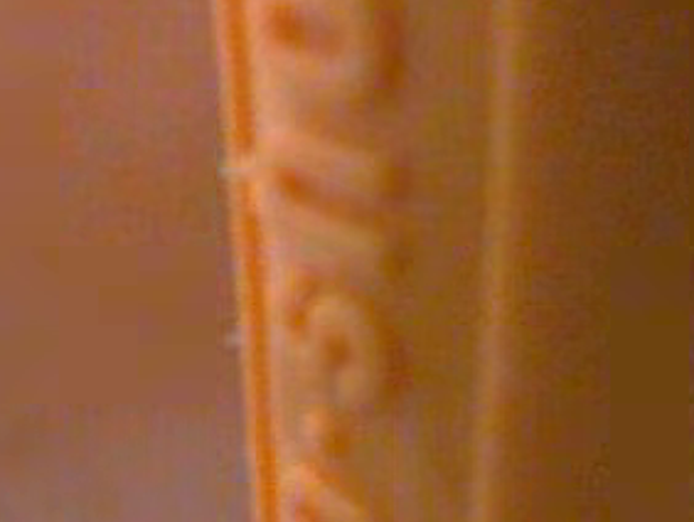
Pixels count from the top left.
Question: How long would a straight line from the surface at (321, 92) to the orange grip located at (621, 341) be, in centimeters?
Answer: 2.0

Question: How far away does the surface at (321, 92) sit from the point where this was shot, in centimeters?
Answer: 5.5

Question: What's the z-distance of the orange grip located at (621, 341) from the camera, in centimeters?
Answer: 5.0

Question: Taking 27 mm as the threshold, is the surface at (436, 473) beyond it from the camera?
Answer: Yes

